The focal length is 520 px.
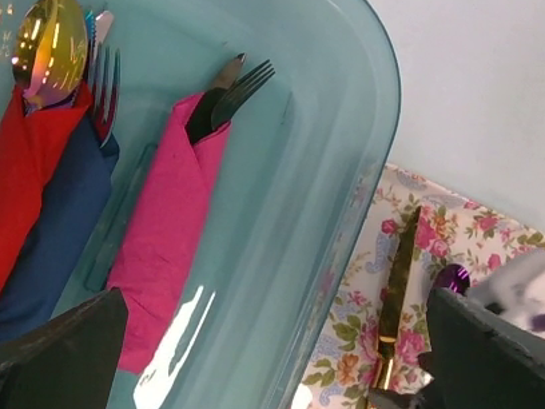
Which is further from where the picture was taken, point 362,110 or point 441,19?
point 441,19

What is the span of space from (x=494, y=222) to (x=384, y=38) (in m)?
0.202

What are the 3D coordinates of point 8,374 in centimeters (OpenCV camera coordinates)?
(-4.4, 2.8, 8.5)

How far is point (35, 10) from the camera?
0.999 feet

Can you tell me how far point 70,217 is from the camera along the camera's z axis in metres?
0.310

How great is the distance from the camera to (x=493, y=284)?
232mm

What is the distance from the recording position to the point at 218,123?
353mm

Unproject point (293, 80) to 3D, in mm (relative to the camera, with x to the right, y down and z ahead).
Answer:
(15, -88, 382)

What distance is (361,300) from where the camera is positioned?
40.0 cm

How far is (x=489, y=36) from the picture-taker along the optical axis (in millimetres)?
446

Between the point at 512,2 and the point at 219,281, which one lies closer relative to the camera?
the point at 219,281

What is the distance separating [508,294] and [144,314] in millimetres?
207

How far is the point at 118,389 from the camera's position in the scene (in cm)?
34.4

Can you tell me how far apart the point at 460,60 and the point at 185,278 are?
0.941ft

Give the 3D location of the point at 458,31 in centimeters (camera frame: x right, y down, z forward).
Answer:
(15.4, -14.2, 43.5)

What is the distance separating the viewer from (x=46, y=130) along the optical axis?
11.92 inches

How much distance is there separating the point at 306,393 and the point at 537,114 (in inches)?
12.40

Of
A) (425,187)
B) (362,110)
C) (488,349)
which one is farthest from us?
(425,187)

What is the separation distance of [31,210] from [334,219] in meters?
0.199

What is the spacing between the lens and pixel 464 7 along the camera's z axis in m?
0.437

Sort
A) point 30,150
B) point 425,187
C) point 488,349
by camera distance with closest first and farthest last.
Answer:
point 488,349, point 30,150, point 425,187

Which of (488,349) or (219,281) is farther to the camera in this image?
(219,281)

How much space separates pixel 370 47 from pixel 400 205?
0.137 metres
